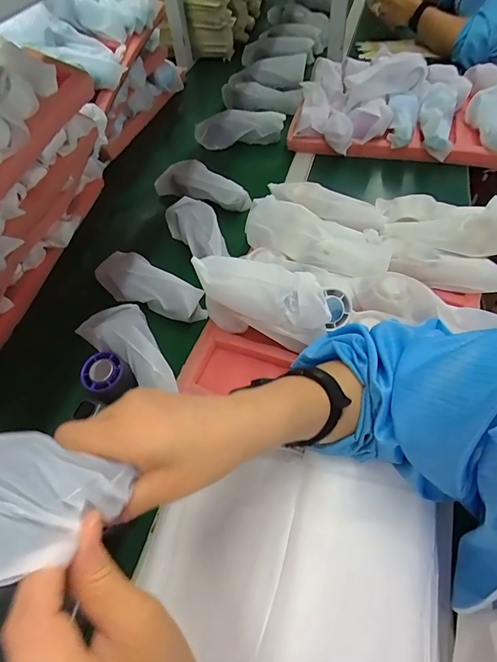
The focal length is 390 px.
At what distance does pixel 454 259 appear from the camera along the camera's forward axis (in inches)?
20.68

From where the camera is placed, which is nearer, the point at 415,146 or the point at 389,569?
the point at 389,569

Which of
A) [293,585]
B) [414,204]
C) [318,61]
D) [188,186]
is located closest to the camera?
[293,585]

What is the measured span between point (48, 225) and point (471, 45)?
1235mm

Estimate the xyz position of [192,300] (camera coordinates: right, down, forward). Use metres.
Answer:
(-0.078, -0.042, 0.535)

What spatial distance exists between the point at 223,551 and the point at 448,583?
205 millimetres

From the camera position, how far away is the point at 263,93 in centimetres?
90.1

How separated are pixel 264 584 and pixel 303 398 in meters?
0.17

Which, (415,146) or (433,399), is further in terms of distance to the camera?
(415,146)

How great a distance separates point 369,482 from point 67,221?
2.051 feet

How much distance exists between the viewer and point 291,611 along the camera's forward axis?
321mm

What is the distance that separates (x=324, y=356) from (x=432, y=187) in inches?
23.90

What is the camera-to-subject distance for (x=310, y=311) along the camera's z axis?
432mm

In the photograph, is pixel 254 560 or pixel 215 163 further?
pixel 215 163

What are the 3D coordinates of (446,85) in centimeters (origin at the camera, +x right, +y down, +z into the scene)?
(43.3, -53.7, 84.3)

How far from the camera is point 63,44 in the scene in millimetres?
749

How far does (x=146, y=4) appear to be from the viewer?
79.5 centimetres

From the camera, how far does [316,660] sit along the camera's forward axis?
0.990ft

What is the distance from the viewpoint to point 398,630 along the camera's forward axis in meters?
0.31

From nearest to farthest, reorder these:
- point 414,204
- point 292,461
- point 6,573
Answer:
point 6,573 → point 292,461 → point 414,204

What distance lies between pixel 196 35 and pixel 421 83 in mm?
631

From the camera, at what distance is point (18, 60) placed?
0.49 metres

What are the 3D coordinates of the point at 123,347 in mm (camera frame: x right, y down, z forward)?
(-158, 21, 489)
